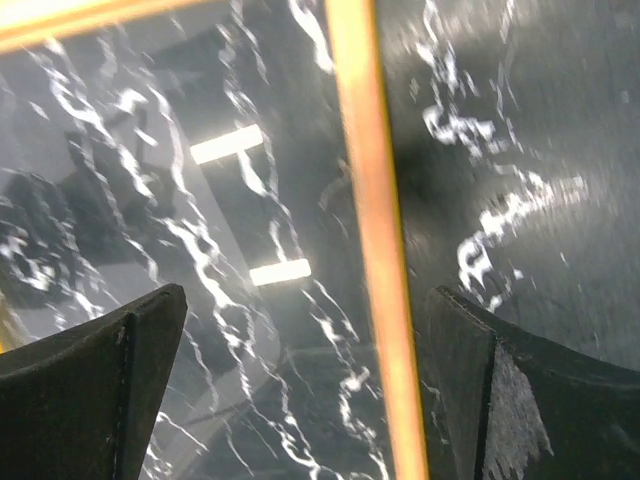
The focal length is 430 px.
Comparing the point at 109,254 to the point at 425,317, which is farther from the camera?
the point at 109,254

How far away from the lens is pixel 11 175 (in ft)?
0.899

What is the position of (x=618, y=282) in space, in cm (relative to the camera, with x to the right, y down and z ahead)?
(14.6, 2.1, 20.8)

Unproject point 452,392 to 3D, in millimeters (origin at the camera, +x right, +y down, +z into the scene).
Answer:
(38, 43, 121)

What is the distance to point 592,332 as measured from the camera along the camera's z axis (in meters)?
0.220

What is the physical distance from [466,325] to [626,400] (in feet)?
0.188

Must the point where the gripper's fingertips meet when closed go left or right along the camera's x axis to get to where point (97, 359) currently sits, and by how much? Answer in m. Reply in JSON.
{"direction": "left", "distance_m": 0.042}

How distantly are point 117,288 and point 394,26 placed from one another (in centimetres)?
22.9

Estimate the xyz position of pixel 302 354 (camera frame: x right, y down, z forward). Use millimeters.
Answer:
(-11, 71, 269)

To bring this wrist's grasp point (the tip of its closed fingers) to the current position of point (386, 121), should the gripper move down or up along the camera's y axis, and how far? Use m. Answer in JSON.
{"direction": "up", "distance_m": 0.076}

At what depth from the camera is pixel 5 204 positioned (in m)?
0.284

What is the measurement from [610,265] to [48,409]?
0.230 meters

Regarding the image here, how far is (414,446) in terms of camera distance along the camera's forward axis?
0.892 ft

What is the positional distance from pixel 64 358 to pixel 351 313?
182 millimetres

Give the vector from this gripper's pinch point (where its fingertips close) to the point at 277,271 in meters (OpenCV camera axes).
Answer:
(-0.019, -0.001, 0.103)

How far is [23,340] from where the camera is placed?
1.071 ft

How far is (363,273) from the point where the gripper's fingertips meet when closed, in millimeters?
95

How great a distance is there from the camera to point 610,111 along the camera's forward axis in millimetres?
184

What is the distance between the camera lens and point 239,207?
24.3 cm

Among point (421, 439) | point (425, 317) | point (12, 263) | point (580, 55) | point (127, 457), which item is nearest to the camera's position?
point (127, 457)

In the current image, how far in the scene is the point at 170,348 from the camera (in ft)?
0.449

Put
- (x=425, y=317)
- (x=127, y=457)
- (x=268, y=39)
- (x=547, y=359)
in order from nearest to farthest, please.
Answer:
(x=547, y=359) → (x=127, y=457) → (x=268, y=39) → (x=425, y=317)

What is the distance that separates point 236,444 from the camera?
31.2 cm

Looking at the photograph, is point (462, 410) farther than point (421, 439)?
No

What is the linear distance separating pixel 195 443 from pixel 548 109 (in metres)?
0.315

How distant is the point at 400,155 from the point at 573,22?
89 millimetres

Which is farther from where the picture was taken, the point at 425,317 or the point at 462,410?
the point at 425,317
